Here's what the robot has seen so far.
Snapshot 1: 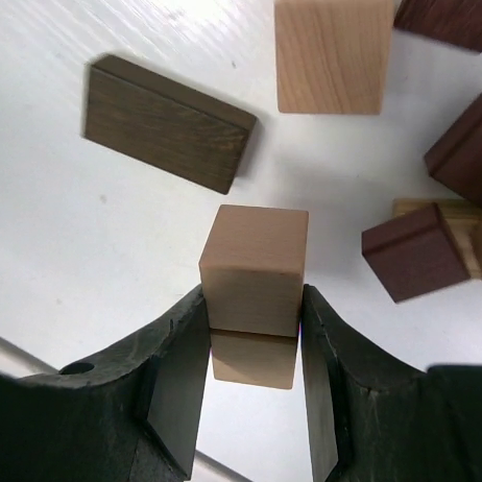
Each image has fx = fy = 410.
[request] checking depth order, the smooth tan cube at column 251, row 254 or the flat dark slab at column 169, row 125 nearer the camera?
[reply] smooth tan cube
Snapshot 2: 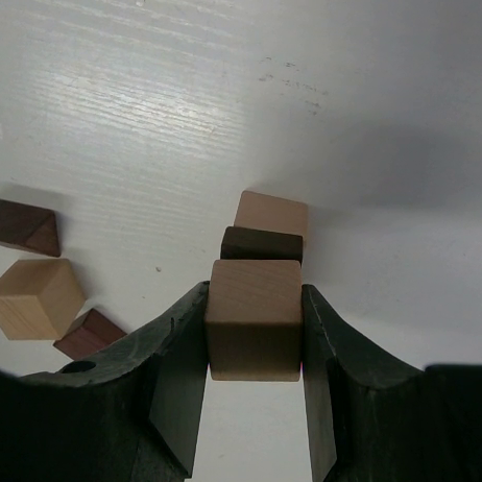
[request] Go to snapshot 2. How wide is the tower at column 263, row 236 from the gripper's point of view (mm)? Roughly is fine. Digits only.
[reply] 30
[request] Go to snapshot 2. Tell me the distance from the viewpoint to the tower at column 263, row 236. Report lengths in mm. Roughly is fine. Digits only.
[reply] 154
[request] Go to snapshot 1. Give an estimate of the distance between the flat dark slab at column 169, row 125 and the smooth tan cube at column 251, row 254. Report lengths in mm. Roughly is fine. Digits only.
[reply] 60
